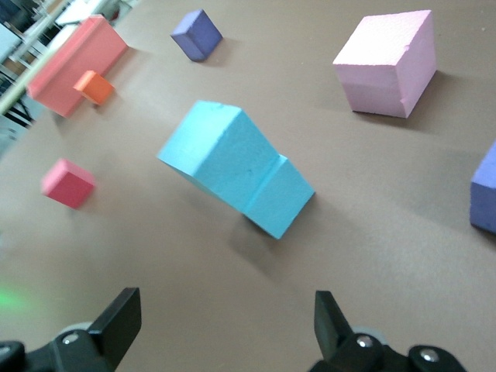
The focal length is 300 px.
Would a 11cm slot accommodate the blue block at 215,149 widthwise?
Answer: yep
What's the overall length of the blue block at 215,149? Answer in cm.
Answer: Probably 13.5cm.
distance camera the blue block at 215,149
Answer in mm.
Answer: Maybe 216mm.
